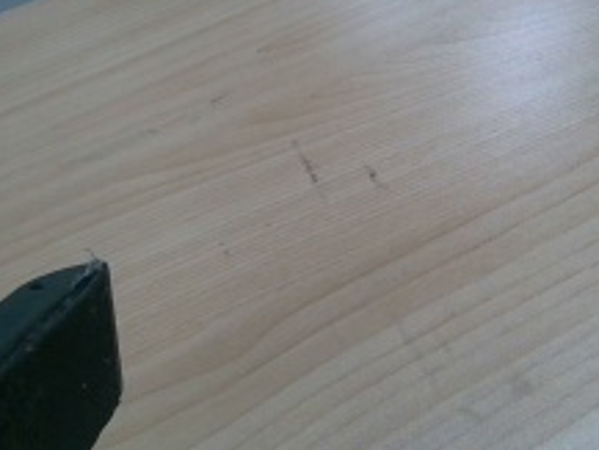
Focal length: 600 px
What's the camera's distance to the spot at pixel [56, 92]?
approximately 0.333 metres

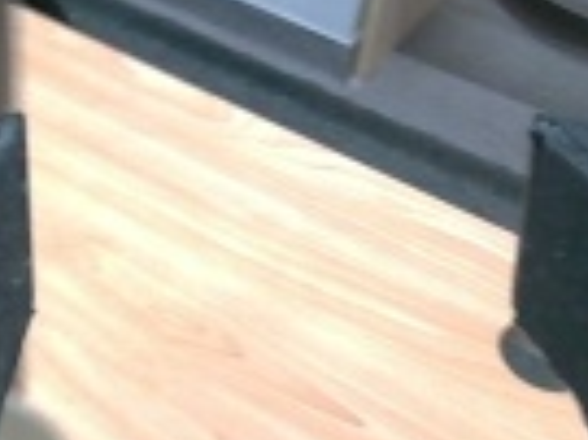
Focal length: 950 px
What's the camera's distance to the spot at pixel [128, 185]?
approximately 0.595 metres

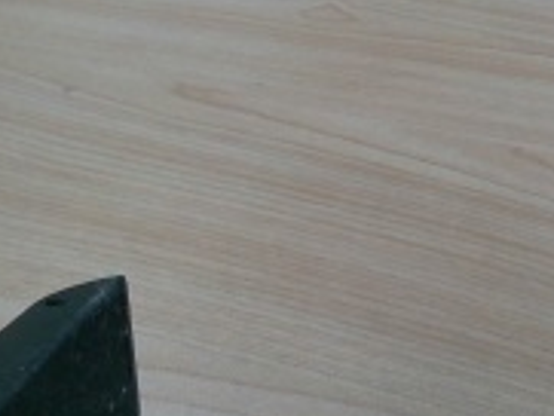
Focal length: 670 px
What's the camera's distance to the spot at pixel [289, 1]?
approximately 0.269 metres

